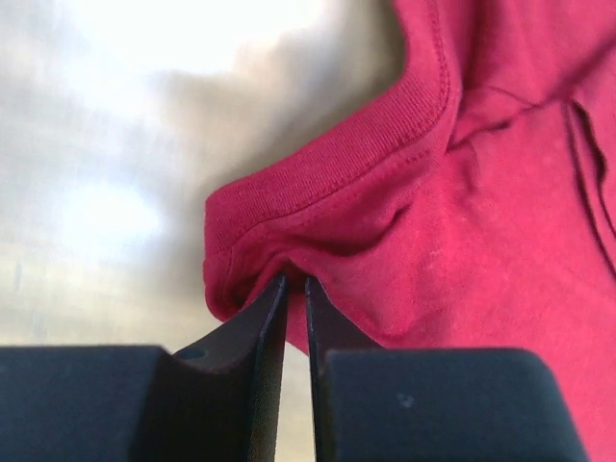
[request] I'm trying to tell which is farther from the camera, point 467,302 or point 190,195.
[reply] That's point 467,302.
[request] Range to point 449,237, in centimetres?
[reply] About 16.0 cm from the camera.
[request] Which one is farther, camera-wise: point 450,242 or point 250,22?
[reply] Probably point 450,242.
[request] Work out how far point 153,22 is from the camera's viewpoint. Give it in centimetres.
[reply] About 11.7 cm from the camera.
